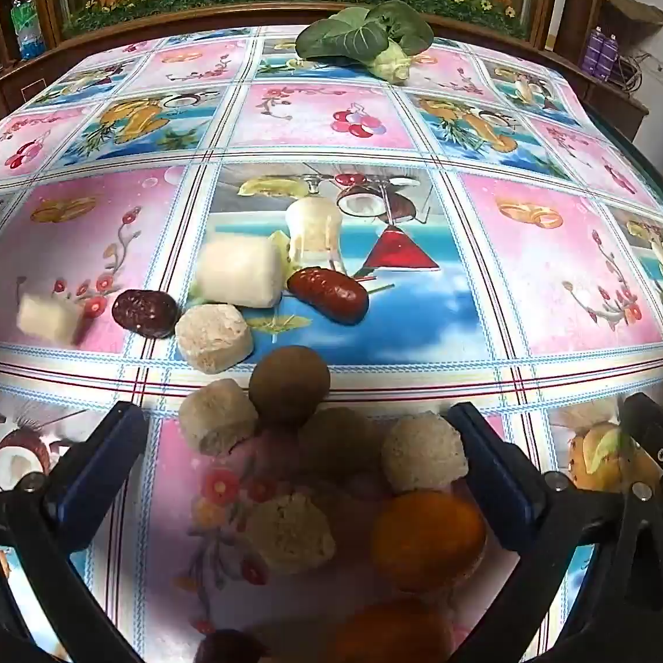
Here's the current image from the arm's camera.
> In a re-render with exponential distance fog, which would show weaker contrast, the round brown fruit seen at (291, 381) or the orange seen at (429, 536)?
The round brown fruit.
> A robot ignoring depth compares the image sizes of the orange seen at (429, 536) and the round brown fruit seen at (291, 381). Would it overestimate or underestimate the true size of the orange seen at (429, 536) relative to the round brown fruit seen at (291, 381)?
Overestimate.
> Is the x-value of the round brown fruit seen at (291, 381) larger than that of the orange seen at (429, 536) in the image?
No.
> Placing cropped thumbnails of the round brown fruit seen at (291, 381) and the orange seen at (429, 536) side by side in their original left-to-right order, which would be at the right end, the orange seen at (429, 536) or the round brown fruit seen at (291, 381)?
The orange.
